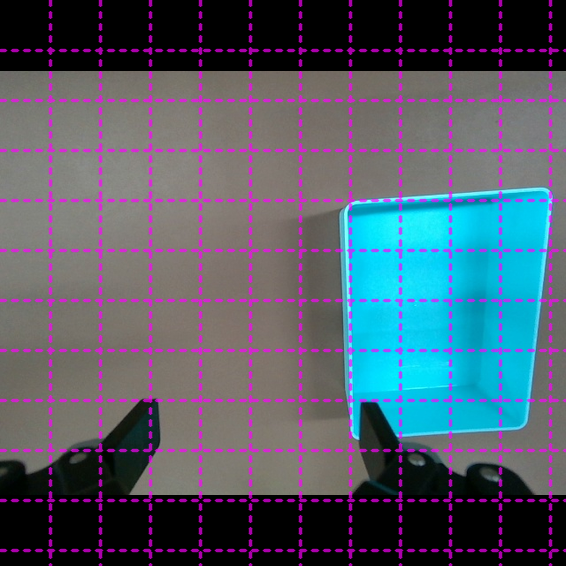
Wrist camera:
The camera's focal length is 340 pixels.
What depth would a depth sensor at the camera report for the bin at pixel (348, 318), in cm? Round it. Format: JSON {"result_cm": 44}
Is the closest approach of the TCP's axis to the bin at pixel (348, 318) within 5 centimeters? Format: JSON {"result": false}
